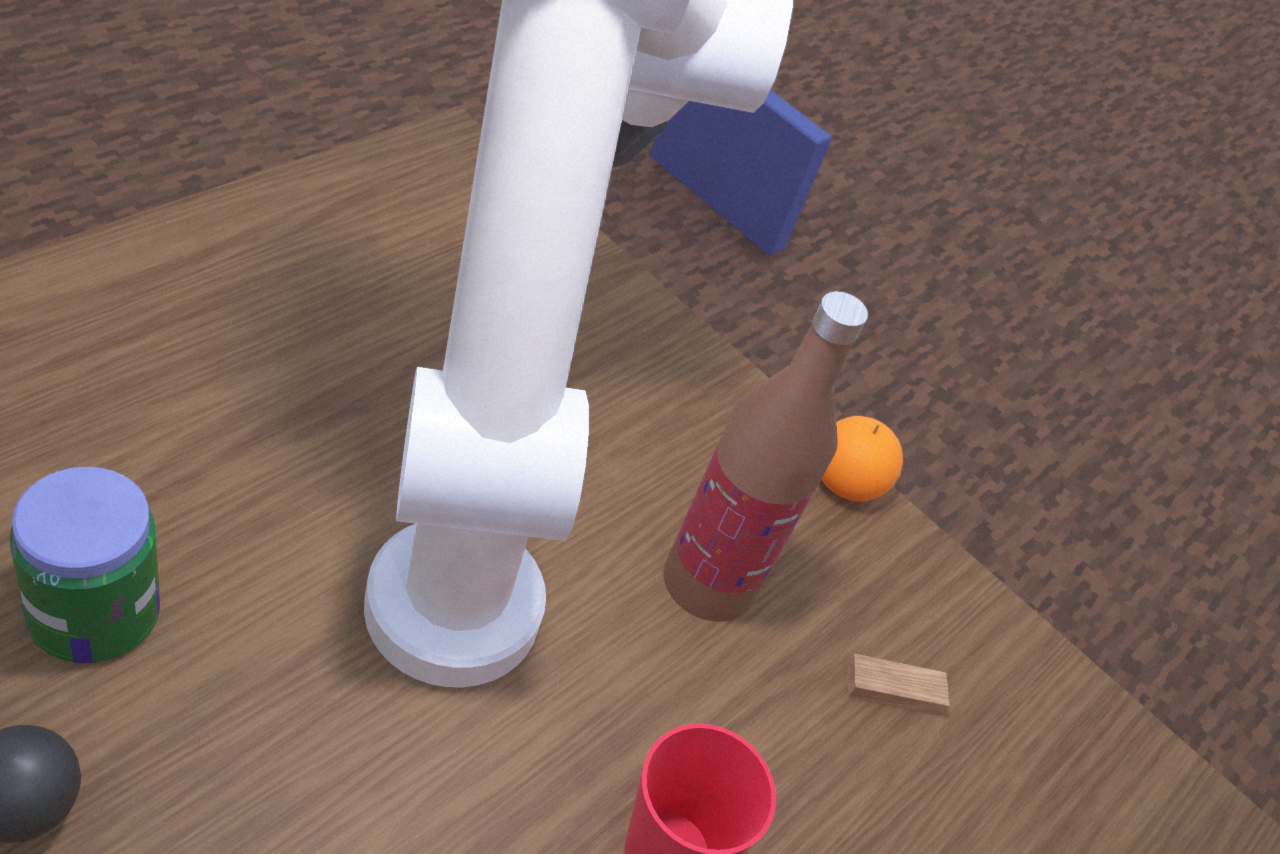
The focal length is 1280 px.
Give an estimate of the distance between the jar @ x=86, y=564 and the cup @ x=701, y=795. 414mm.
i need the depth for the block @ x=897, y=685 968mm.
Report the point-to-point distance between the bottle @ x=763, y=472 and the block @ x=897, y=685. 228mm.
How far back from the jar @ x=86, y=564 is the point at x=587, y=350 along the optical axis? 383mm.
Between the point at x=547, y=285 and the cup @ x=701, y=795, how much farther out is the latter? 134mm.
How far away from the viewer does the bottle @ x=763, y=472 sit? 857mm.
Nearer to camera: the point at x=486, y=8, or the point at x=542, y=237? The point at x=542, y=237.
